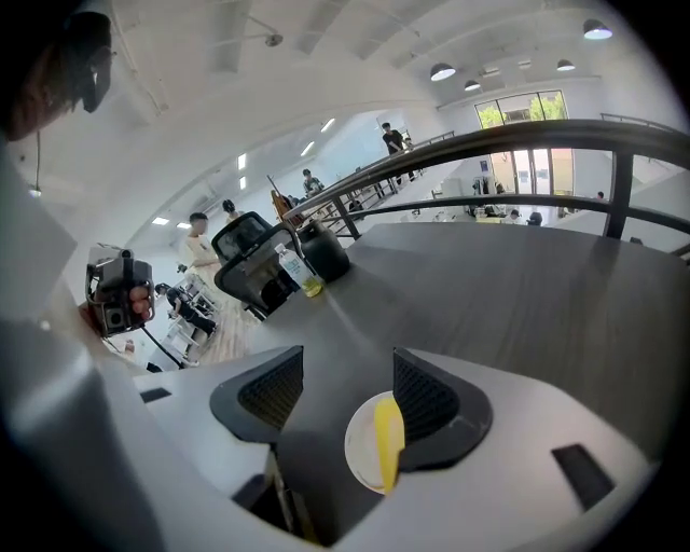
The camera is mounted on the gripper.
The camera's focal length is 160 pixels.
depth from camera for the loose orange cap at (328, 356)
I don't see the loose orange cap anywhere in the frame.
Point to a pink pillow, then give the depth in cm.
I can't see the pink pillow here.
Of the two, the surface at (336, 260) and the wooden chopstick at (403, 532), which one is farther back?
This photo doesn't show any wooden chopstick.
